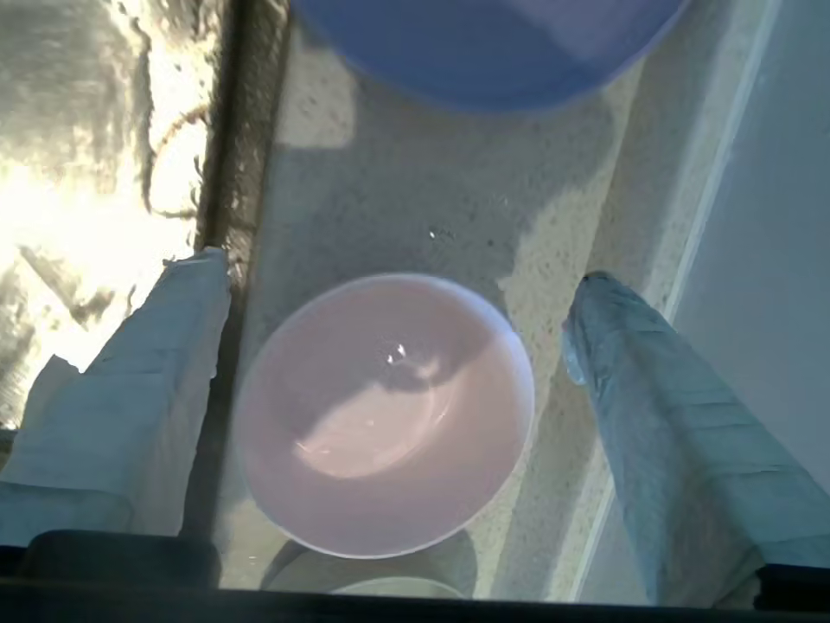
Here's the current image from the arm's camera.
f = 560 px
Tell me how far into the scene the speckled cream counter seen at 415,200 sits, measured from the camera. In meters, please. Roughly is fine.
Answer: Approx. 0.24 meters
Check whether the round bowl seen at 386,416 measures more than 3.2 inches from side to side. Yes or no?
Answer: Yes
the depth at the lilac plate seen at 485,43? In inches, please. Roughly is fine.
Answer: Approx. 8 inches
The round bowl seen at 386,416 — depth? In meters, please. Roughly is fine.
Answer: Approx. 0.27 meters
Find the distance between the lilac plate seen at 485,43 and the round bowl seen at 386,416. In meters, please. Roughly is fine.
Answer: Approx. 0.17 meters
